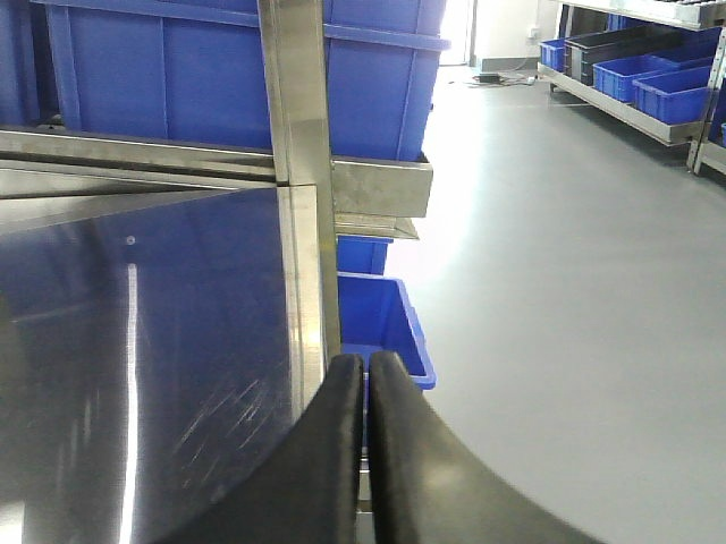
[request] Estimate how far the spot at pixel (104, 388) lies from the spot at pixel (461, 290) in the physical scene. [feet]
[reply] ~5.3 feet
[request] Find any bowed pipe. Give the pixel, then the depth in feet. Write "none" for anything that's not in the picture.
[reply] none
